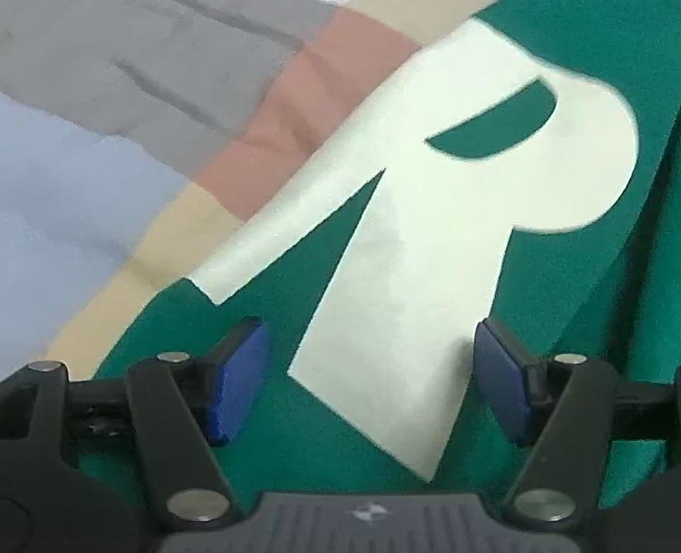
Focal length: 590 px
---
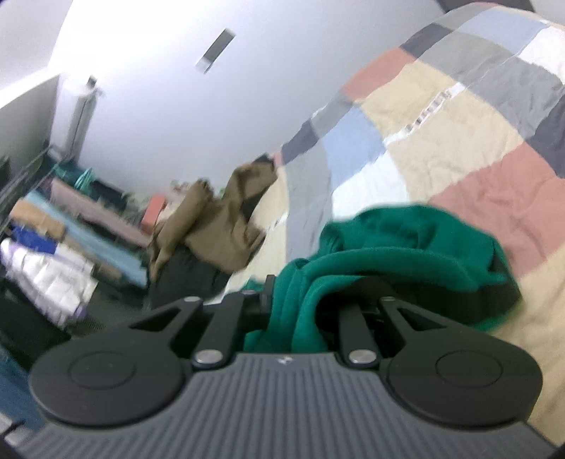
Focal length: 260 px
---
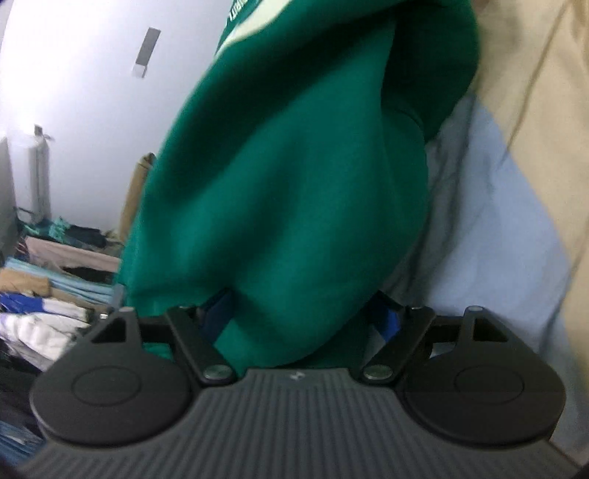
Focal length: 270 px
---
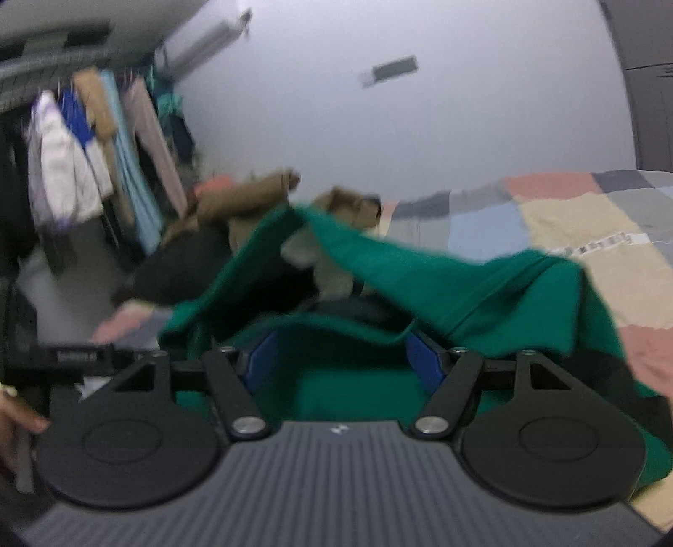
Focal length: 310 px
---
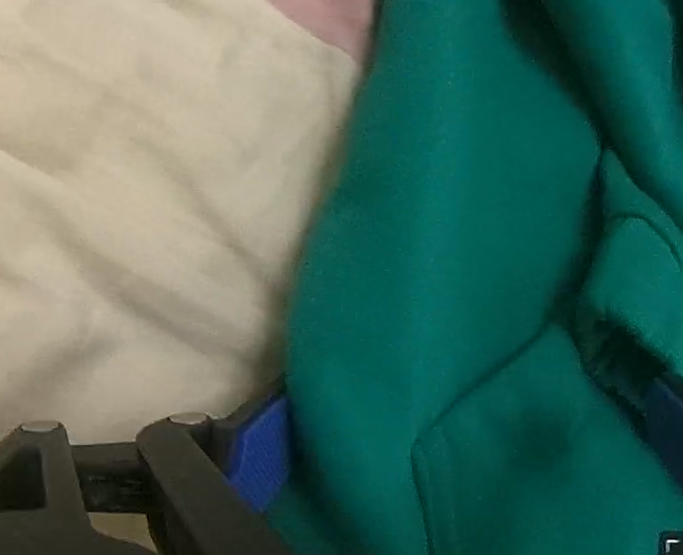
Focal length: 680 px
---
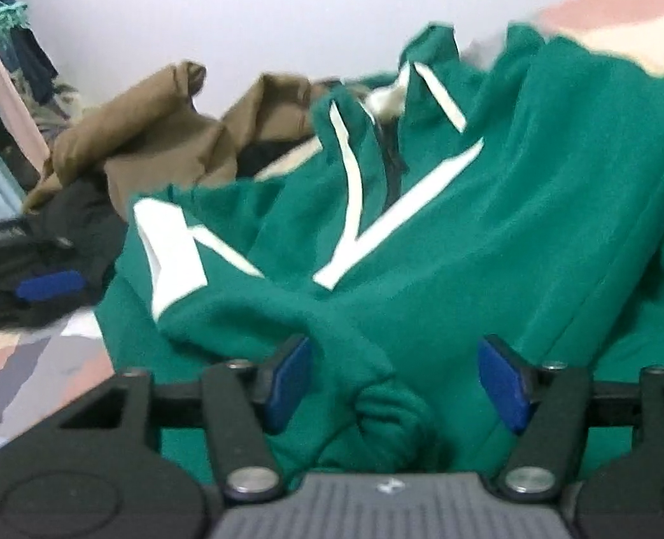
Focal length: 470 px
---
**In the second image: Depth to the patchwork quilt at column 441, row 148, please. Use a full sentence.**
Measured from the camera, the patchwork quilt at column 441, row 148 is 378mm away.

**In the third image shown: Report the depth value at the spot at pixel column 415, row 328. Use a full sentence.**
From the lens, the spot at pixel column 415, row 328 is about 75mm away.

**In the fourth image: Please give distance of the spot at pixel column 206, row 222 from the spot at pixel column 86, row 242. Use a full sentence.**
The vector from the spot at pixel column 206, row 222 to the spot at pixel column 86, row 242 has a length of 1549mm.

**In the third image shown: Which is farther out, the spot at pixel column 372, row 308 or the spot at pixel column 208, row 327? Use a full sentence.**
In terms of distance to the camera, between the spot at pixel column 372, row 308 and the spot at pixel column 208, row 327 the larger belongs to the spot at pixel column 372, row 308.

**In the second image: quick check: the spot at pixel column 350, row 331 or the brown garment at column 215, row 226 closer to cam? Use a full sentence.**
Of the spot at pixel column 350, row 331 and the brown garment at column 215, row 226, the camera is closer to the spot at pixel column 350, row 331.

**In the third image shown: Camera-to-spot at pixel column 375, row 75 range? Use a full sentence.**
Measured from the camera, the spot at pixel column 375, row 75 is 82mm away.

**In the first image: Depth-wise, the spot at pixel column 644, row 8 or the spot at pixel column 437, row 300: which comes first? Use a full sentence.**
The spot at pixel column 644, row 8 and the spot at pixel column 437, row 300 differ in depth, and the closer of them is the spot at pixel column 437, row 300.

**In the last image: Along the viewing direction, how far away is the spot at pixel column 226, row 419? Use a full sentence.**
The distance between the lens and the spot at pixel column 226, row 419 is 78mm.

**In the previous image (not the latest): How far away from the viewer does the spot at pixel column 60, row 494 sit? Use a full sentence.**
Judging by eye, the spot at pixel column 60, row 494 is 83mm from the camera.

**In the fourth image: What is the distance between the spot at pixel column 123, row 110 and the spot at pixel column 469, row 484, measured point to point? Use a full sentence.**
The Euclidean distance from the spot at pixel column 123, row 110 to the spot at pixel column 469, row 484 measures 2119mm.

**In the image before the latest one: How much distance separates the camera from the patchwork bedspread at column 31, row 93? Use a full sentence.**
The patchwork bedspread at column 31, row 93 appears at a camera distance of 166mm.

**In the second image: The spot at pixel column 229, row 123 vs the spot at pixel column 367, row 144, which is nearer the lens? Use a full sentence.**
Between the spot at pixel column 229, row 123 and the spot at pixel column 367, row 144, the one that comes first in depth is the spot at pixel column 367, row 144.

